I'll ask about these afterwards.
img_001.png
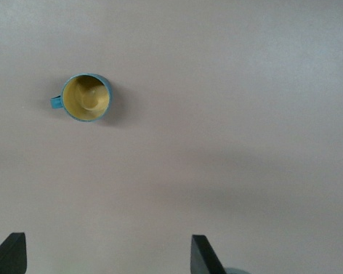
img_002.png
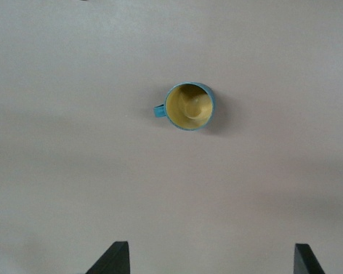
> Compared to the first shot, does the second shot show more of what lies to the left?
Yes
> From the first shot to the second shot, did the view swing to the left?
Yes
